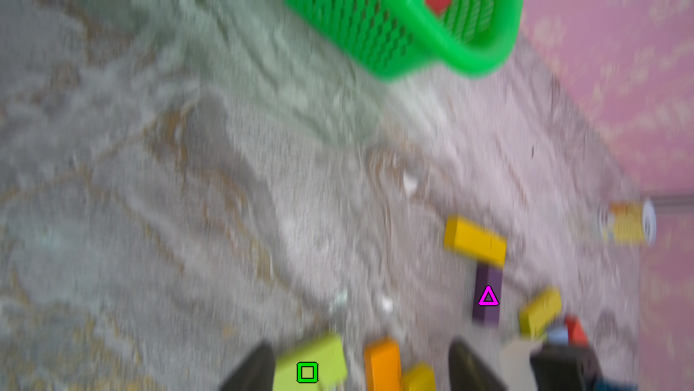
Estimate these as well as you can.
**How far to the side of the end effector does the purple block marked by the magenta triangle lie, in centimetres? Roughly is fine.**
14 right

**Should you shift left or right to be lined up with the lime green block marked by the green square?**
left

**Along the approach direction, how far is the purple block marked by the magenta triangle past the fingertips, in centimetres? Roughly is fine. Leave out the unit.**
15

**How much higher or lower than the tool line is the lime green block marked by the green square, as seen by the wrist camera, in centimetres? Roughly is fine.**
9 down

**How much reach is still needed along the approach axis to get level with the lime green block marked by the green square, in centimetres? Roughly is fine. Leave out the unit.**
5

